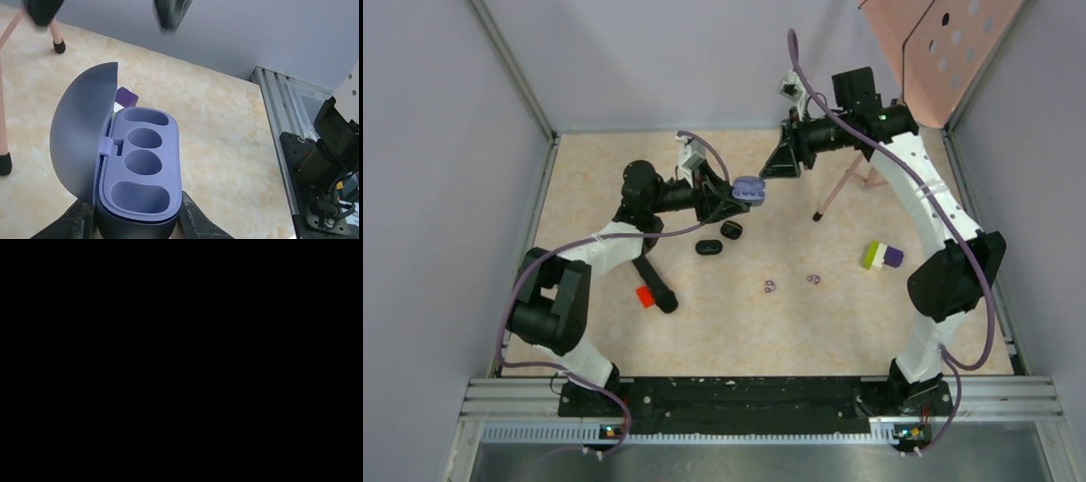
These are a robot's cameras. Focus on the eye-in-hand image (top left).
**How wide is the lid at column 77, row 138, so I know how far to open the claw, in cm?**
Just about 1.7 centimetres.

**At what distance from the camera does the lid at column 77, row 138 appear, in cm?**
Around 11.7 centimetres.

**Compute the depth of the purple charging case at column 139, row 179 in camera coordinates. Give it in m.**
Its depth is about 0.116 metres.

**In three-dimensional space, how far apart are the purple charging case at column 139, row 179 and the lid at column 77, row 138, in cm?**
About 2.4 centimetres apart.

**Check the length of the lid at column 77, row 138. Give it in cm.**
4.7 centimetres, roughly.

